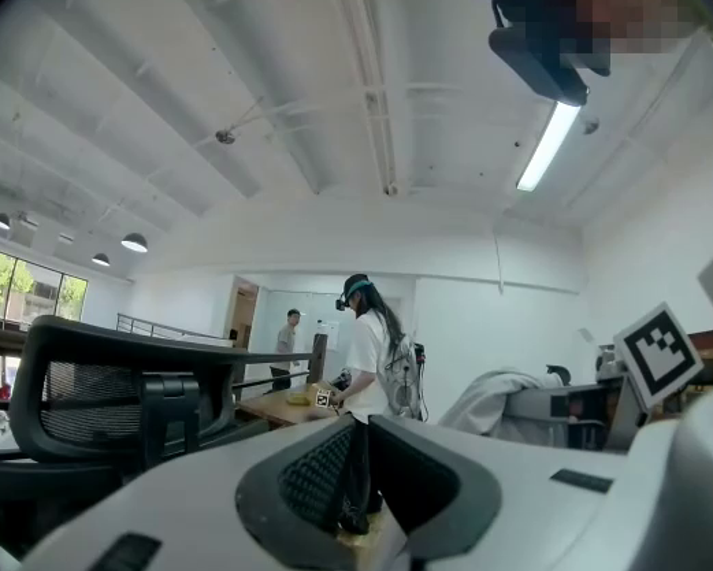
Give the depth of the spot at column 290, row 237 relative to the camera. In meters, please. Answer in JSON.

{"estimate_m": 3.312}

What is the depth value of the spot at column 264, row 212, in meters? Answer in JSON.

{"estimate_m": 3.595}

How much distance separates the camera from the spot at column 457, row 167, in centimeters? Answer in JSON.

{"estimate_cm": 246.3}

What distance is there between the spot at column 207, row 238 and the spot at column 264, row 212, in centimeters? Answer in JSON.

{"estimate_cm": 151.7}

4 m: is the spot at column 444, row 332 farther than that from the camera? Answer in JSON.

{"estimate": false}

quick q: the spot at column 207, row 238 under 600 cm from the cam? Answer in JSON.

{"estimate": true}

